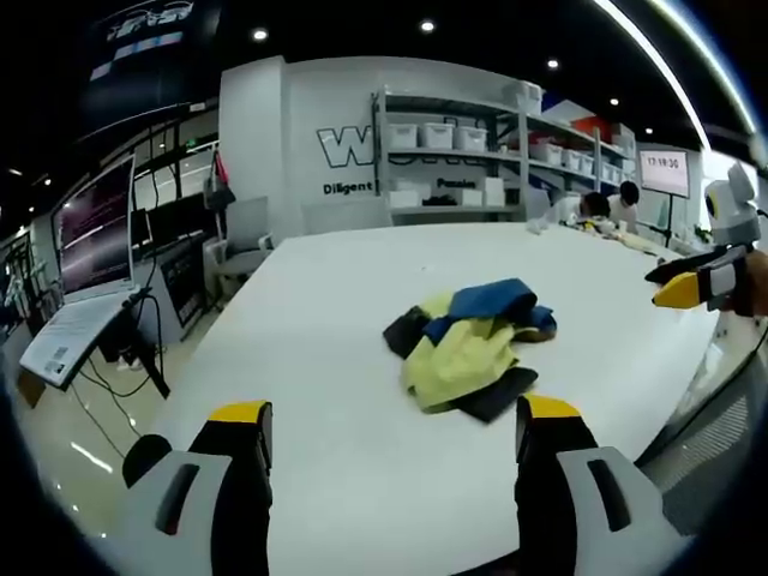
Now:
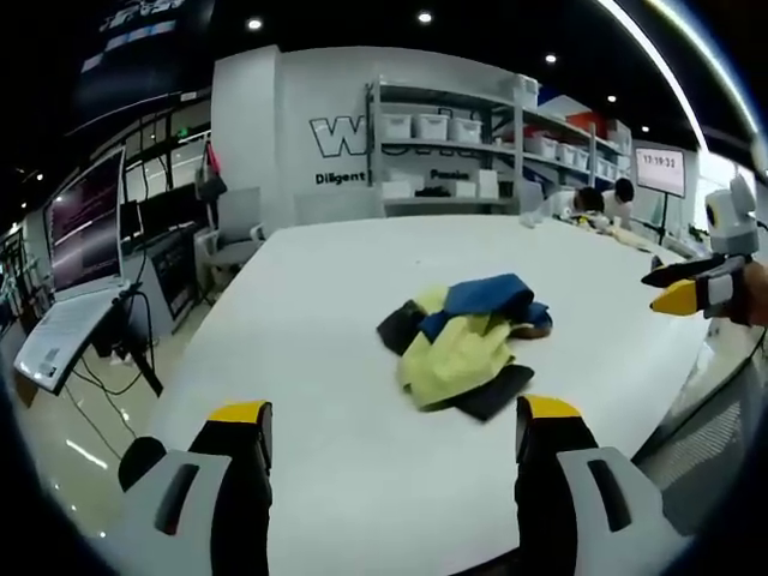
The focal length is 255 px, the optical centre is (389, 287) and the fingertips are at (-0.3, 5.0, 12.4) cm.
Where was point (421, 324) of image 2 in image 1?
[426, 328]
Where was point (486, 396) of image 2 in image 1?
[491, 399]
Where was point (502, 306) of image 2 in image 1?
[505, 309]
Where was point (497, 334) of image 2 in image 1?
[501, 337]
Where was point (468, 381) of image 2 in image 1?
[471, 382]
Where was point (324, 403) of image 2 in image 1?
[328, 406]
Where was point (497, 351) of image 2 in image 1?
[501, 353]
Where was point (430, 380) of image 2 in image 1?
[433, 381]
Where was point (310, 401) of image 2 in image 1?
[313, 403]
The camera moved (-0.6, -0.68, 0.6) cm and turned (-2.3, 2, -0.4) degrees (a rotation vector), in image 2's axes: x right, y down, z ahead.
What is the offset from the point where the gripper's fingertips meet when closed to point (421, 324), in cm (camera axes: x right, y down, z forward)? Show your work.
In image 1: (426, 328)
Lens distortion: small
With the camera's turn undone = (426, 328) rotated by (2.3, -2, 0.4) degrees = (417, 318)
Disparity in y = 318 - 324 = -6 px, too small to triangulate
Estimated depth ≈ 32.6 cm
Right of the camera = (x - centre x) * depth / focal length = (421 - 389) * 32.6 / 255 = 4.1 cm
Down from the camera = (y - centre y) * depth / focal length = (324 - 287) * 32.6 / 255 = 4.7 cm
Offset = (right, down, depth) - fingertips = (4.1, 4.7, 32.6) - (-0.3, 5.0, 12.4) = (4.4, -0.3, 20.2) cm
Is that point where the fingertips would close? no
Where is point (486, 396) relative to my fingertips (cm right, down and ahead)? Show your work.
In image 1: (491, 399)
Lens distortion: too large to triangulate
Estimated depth ≈ 24.9 cm
Right of the camera ≈ 10.7 cm
Down from the camera ≈ 12.1 cm
Offset = (right, down, depth) - fingertips = (10.7, 12.1, 24.9) - (-0.3, 5.0, 12.4) = (11.0, 7.1, 12.5) cm
Is that point where the fingertips would close? no
